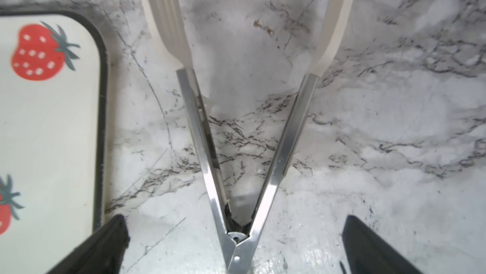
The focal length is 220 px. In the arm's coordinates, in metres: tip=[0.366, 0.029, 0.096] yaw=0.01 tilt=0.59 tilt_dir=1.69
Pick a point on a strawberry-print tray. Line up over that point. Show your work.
Strawberry-print tray: at (35, 126)
Where the gripper would land: (252, 188)
Error right in the image ≈ -0.191 m
Error up in the image ≈ 0.045 m
Image right, in the arm's axes = (cos(yaw), sin(yaw)) = (cos(0.01), sin(0.01)) = (1.000, 0.010)
Image up, in the arm's axes = (-sin(yaw), cos(yaw)) = (-0.010, 1.000)
Move = error right · image right + error up · image up = -0.191 · (1.000, 0.010) + 0.045 · (-0.010, 1.000) = (-0.191, 0.043) m
New position = tip + move = (0.366, 0.029) + (-0.191, 0.043) = (0.175, 0.072) m
Length of the move = √((-0.191)² + 0.043²) = 0.196 m
Lined up already (within 0.02 m)? 0.196 ≥ 0.02, so no
